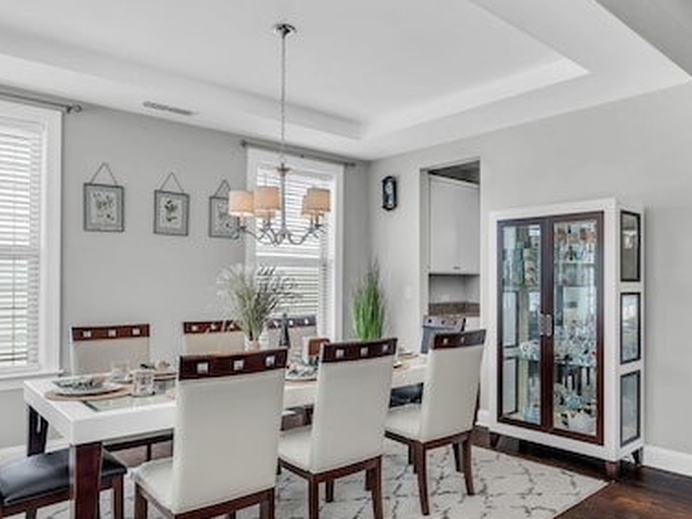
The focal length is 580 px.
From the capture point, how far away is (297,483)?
361 centimetres

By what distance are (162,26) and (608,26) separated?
2454 mm

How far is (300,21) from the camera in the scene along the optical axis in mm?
3255

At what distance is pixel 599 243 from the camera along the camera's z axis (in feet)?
11.4

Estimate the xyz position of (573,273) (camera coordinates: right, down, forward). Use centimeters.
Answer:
(155, 9, 374)

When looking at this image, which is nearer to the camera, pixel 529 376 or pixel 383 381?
pixel 383 381

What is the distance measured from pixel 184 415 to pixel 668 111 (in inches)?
132

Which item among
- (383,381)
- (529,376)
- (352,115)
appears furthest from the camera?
(352,115)

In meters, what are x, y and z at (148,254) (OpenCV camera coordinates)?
(-1.48, -0.03, 4.64)

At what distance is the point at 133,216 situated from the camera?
15.0 ft

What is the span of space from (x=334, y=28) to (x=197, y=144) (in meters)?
1.97

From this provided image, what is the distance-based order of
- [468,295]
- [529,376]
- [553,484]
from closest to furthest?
[553,484]
[529,376]
[468,295]

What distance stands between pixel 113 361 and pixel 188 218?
1.50 meters

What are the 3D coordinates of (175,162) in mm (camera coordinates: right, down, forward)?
(-1313, -758, 4787)

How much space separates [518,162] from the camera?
4.47m

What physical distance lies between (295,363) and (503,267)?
1745mm

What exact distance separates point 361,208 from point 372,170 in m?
0.42

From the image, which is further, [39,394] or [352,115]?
[352,115]

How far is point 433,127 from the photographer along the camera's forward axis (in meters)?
4.71

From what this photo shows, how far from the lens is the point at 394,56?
3696 millimetres

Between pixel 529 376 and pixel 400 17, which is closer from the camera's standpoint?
pixel 400 17

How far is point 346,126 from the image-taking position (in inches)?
204

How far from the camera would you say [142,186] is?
15.2ft
